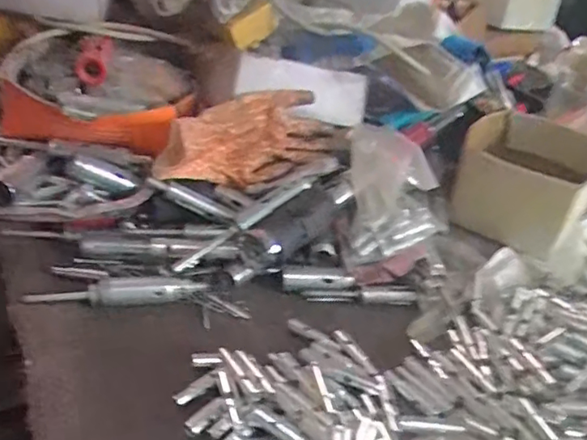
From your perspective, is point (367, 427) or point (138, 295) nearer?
point (367, 427)

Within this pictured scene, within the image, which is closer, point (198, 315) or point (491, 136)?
point (198, 315)

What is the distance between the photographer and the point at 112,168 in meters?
0.54

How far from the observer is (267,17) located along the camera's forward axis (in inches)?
24.29

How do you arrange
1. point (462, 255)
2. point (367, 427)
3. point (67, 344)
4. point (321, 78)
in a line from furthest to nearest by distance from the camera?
point (321, 78), point (462, 255), point (67, 344), point (367, 427)

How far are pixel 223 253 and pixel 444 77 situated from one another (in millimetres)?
336

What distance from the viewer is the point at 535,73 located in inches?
43.24

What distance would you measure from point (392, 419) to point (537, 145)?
45.0 centimetres

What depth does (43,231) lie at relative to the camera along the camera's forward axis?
548 mm

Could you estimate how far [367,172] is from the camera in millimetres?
613

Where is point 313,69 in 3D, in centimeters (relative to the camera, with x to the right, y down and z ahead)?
(2.3, -17.5, 65.3)

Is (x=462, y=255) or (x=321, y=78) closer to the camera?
(x=462, y=255)

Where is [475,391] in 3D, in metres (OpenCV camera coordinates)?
(0.152, 0.144, 0.476)

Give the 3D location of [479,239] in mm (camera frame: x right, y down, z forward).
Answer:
(225, 24, 689)

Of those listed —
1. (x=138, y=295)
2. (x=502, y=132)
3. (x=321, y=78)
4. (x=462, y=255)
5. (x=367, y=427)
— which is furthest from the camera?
(x=502, y=132)

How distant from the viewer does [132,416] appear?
16.30 inches

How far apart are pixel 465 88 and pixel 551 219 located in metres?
0.18

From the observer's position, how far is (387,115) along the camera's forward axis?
721 mm

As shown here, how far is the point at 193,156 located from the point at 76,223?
13.1 centimetres

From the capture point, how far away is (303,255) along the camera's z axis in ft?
1.83

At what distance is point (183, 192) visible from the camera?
555 mm

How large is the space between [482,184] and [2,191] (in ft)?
1.67

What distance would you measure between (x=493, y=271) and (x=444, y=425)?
19.4 centimetres
